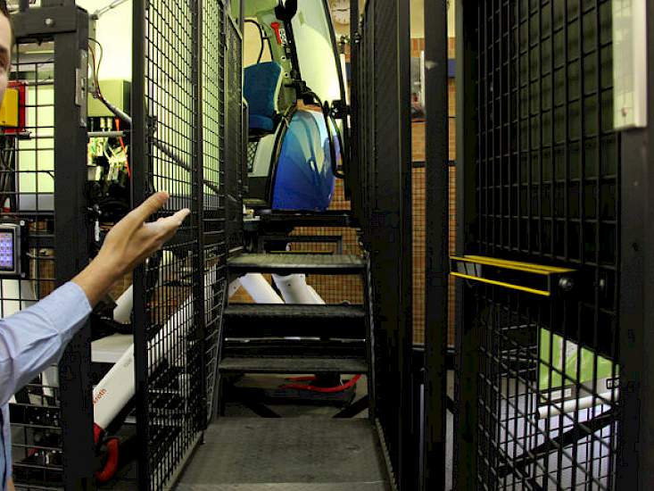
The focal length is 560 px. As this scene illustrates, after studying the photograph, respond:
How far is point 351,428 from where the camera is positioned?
2.58 m

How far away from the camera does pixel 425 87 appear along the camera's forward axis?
1.36 m

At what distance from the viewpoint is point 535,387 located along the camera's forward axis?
3.34ft

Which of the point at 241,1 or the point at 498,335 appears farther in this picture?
the point at 241,1

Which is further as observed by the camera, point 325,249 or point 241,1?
point 325,249

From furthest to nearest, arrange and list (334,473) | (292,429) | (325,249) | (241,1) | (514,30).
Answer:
1. (325,249)
2. (241,1)
3. (292,429)
4. (334,473)
5. (514,30)

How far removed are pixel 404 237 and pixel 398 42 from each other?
1.88ft

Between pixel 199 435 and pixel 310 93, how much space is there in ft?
7.95

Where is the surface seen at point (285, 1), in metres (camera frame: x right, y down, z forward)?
(-0.28, -1.66, 3.80)

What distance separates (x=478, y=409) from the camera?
4.08ft

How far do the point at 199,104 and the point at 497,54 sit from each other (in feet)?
4.87

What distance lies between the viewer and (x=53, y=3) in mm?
1373

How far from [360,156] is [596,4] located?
2.62 m

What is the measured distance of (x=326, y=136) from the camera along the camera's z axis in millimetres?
4058

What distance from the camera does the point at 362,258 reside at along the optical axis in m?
3.35

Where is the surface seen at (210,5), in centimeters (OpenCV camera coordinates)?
(-57, -117, 271)

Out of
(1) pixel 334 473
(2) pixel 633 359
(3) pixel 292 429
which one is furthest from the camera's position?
(3) pixel 292 429

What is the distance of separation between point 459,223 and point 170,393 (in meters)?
1.28

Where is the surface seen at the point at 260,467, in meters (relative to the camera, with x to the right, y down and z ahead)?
(-0.25, 0.85, 2.15)

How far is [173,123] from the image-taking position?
2084 millimetres

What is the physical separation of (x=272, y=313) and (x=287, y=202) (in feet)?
3.97

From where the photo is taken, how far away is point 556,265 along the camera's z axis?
85cm

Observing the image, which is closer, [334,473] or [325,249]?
[334,473]
